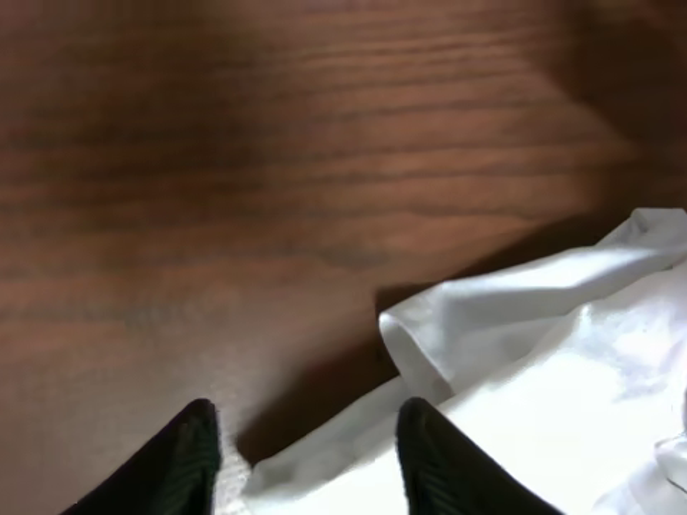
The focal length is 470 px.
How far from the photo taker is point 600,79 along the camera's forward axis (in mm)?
232

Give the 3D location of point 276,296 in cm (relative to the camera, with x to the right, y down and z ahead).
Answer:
(-2.7, 1.6, 18.4)

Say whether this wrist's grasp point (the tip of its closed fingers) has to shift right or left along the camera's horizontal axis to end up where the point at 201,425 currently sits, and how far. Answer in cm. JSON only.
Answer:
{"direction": "left", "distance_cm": 1.7}

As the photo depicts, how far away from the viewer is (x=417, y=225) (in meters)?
0.202

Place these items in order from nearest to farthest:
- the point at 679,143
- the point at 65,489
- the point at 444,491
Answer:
the point at 444,491
the point at 65,489
the point at 679,143

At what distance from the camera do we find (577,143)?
0.747 feet

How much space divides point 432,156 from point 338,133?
43 mm

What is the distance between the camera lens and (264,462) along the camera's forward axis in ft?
0.588

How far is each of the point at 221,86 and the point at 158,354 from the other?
0.348ft

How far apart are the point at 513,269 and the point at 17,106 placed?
20.5 cm

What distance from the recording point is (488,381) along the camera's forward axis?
15.8 centimetres

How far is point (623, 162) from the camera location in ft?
0.772

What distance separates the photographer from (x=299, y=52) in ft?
0.618

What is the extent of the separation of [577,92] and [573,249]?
3.10 inches

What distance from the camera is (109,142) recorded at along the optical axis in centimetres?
16.6

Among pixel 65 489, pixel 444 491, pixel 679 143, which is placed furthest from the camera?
pixel 679 143

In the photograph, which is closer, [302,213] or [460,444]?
[460,444]

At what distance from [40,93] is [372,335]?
157 millimetres

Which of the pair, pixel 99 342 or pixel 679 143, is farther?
pixel 679 143

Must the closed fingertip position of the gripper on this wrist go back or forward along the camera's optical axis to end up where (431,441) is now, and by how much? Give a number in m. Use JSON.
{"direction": "back", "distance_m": 0.020}

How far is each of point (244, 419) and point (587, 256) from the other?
157 millimetres

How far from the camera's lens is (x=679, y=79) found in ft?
0.809

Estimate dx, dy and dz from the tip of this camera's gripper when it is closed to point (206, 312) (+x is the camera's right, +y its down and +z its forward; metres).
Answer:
(-0.045, -0.013, 0.081)

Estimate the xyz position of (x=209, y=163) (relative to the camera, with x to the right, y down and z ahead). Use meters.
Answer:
(-0.052, -0.036, 0.177)

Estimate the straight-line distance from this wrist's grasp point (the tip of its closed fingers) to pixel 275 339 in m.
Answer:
0.091

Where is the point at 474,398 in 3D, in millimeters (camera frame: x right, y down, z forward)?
(42, 46, 154)
